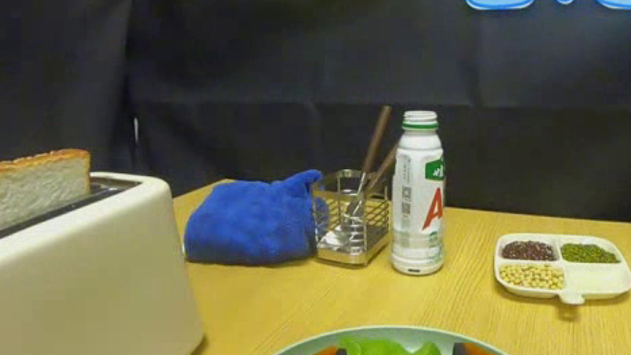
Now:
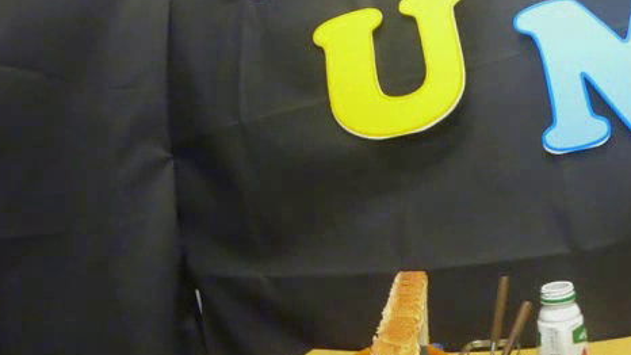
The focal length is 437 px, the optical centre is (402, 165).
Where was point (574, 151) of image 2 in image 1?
[495, 9]
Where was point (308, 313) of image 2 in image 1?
[226, 144]
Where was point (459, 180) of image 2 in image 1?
[378, 25]
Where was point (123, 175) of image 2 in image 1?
[83, 10]
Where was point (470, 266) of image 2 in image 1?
[373, 108]
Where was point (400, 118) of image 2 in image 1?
out of view
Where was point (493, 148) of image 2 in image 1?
out of view
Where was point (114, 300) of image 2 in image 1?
[55, 125]
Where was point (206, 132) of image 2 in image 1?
out of view
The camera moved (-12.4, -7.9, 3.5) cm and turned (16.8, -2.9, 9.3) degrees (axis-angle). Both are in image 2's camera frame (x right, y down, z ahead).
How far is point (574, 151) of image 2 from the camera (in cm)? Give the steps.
In image 1: (495, 9)
Lens distortion: too large to triangulate
Depth by eye ≈ 64.3 cm
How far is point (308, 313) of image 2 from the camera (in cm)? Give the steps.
In image 1: (226, 144)
Lens distortion: too large to triangulate
Depth by eye ≈ 80.7 cm
